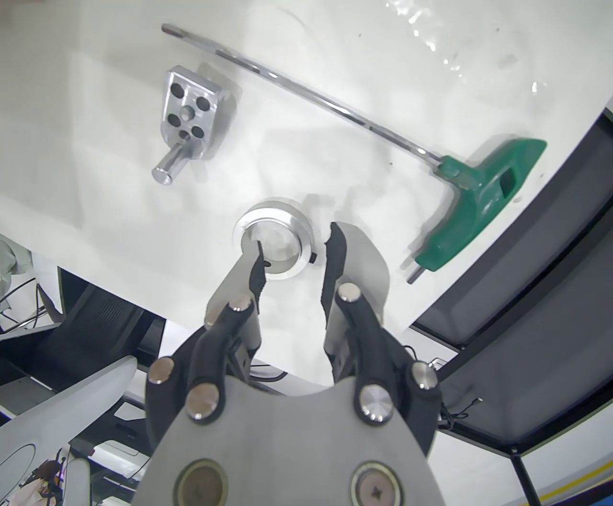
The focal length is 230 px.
distance camera the green T-handle key at 484,192
a) 72 mm
b) 143 mm
c) 101 mm

c

Is the point at 446,442 less than 200 mm away from where the picture was taken?
a) No
b) Yes

a

If you stretched a string from the green T-handle key at 484,192 straight to the drilled block at 191,111, how long would it be?
a) 224 mm
b) 60 mm
c) 144 mm
d) 93 mm

c

So how far away from us is the point at 272,304 in this picture?
a) 264 mm
b) 176 mm

b

Work out whether the point at 118,394 or the point at 373,109 is the more distant one.
a) the point at 373,109
b) the point at 118,394

b

Calculate the distance from the point at 118,394 to the point at 272,304.
a) 2686 mm
b) 637 mm
c) 1308 mm

b

Which one is more distant from the lens: the point at 506,66 or the point at 505,289?
a) the point at 505,289
b) the point at 506,66

a

Distance of the point at 90,45 relative to the point at 373,109?
a) 77 mm
b) 54 mm
c) 158 mm
d) 110 mm

c

